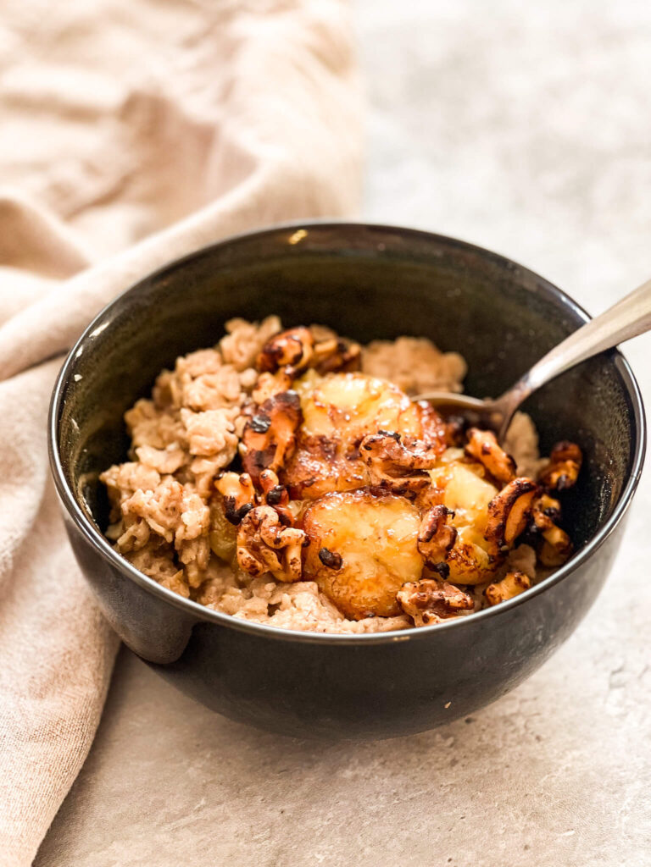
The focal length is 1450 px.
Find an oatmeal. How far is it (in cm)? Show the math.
Location: (330, 486)
Edge pixels: (108, 469), (559, 517)
Span in the image = √((559 − 108)² + (517 − 469)²) = 454 px
Actual span ≈ 10.7 cm
Distance = focal length × actual span / span in the image = 1450 × 10.7 / 454 = 34.2 cm
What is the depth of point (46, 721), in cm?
33.8
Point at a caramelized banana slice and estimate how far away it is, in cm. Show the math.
Location: (348, 428)
Edge pixels: (280, 473), (408, 400)
Span in the image = √((408 − 280)² + (473 − 400)²) = 147 px
Actual span ≈ 3.6 cm
Distance = focal length × actual span / span in the image = 1450 × 3.6 / 147 = 35.5 cm
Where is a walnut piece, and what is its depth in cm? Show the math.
Location: (308, 353)
Edge pixels: (260, 353), (361, 354)
Span in the image = √((361 − 260)² + (354 − 353)²) = 101 px
Actual span ≈ 2.6 cm
Distance = focal length × actual span / span in the image = 1450 × 2.6 / 101 = 37.3 cm
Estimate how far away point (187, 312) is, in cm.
37.6
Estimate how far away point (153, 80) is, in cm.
45.2
